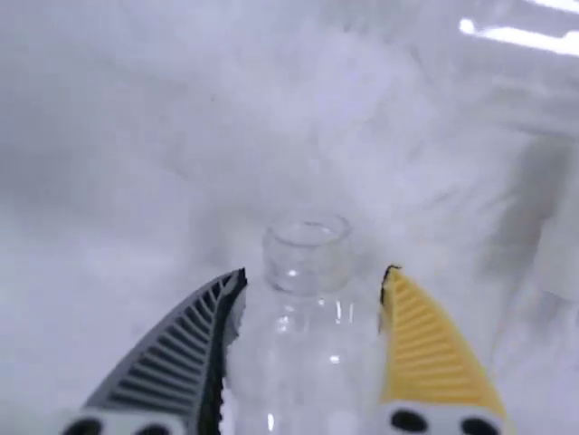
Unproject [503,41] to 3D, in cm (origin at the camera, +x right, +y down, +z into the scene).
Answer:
(5.2, -4.4, 10.0)

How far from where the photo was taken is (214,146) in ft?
0.369

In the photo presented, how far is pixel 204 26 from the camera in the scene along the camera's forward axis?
0.099 m

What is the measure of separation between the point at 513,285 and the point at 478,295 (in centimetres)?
1.1

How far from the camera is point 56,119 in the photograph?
0.358 ft

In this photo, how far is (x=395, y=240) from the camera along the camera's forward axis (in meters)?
0.126

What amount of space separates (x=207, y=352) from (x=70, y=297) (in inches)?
2.67

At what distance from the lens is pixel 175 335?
0.322 ft

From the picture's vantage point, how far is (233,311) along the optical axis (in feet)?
0.364

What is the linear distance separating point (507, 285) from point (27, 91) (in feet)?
0.498

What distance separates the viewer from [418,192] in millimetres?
119

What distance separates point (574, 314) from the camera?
0.458 ft

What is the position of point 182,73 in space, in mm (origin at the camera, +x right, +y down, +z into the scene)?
(-27, -37, 104)

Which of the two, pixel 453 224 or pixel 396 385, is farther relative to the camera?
pixel 453 224

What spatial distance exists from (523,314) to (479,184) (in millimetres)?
53

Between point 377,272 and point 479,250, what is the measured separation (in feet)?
0.105

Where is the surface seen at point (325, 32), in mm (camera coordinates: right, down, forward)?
(9, -45, 100)

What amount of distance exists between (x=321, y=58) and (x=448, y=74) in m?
0.032

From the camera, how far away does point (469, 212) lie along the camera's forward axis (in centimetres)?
12.2
